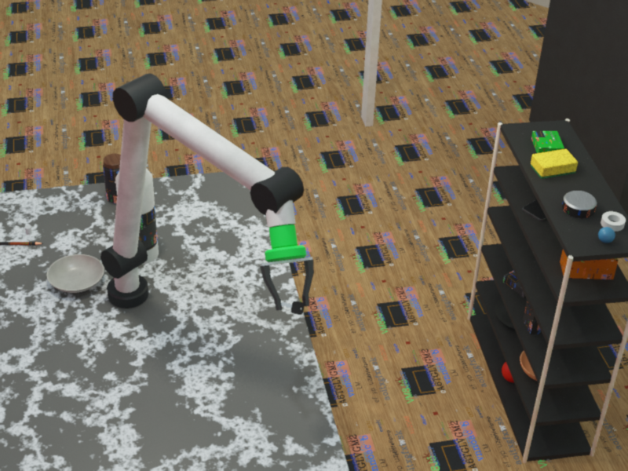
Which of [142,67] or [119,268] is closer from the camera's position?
[119,268]

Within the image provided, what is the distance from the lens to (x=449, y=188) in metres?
4.195

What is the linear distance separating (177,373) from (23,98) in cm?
261.1

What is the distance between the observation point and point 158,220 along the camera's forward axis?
9.250ft

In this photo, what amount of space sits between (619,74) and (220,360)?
2033mm

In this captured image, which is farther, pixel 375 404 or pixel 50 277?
pixel 375 404

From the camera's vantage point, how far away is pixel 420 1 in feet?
18.018

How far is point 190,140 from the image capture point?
83.99 inches

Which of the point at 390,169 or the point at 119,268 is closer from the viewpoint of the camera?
the point at 119,268

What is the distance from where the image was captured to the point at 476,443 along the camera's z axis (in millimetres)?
3165

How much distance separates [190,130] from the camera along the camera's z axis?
2.130 meters

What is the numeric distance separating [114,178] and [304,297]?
0.886 m

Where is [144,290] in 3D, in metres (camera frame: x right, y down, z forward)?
(-0.404, 0.132, 2.549)

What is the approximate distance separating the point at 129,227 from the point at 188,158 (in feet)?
6.364

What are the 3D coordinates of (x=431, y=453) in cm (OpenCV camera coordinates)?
(34.5, 64.0, 313.2)

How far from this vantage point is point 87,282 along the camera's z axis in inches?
102.73

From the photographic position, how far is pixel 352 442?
3157mm
